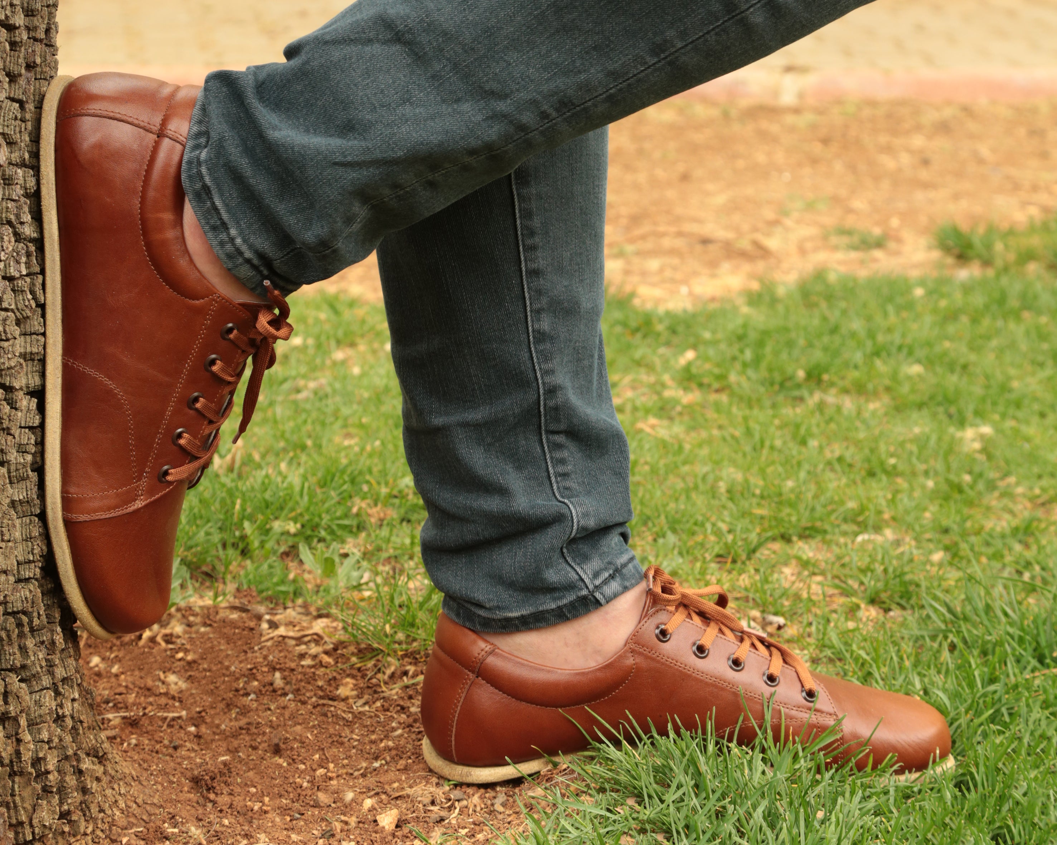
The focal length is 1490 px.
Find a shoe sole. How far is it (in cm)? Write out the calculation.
Position in the image: (57, 364)
Edge pixels: (53, 80), (91, 634)
Apparent size = √((91 − 53)² + (634 − 80)²) = 555 px
True size ≈ 28.9 cm
Depth = focal length × true size ÷ apparent size = 1490 × 28.9 ÷ 555 = 77.6 cm
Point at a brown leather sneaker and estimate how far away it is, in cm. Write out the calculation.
Position in the image: (129, 344)
Edge pixels: (125, 74), (133, 628)
Apparent size = √((133 − 125)² + (628 − 74)²) = 554 px
True size ≈ 29.1 cm
Depth = focal length × true size ÷ apparent size = 1490 × 29.1 ÷ 554 = 78.3 cm
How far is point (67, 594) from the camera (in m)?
0.791
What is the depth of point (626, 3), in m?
0.710
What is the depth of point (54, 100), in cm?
76.3
